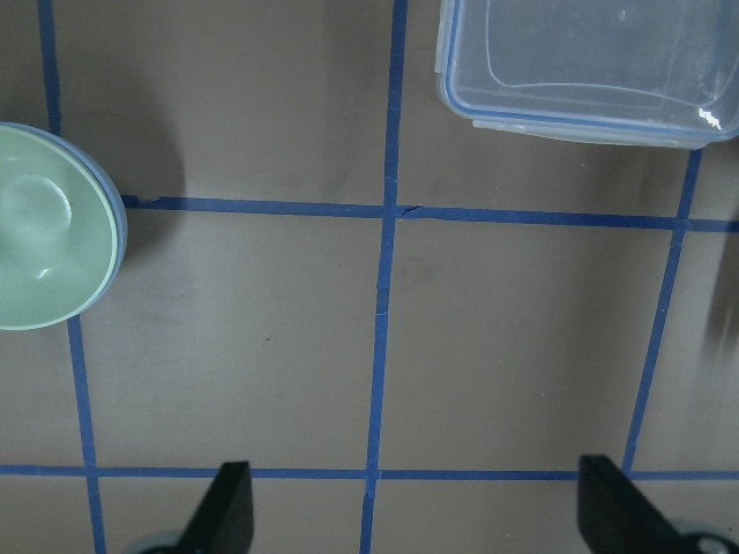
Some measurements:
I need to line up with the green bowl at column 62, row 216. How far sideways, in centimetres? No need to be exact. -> left by 24 cm
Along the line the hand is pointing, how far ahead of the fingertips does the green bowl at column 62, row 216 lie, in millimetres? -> 247 mm
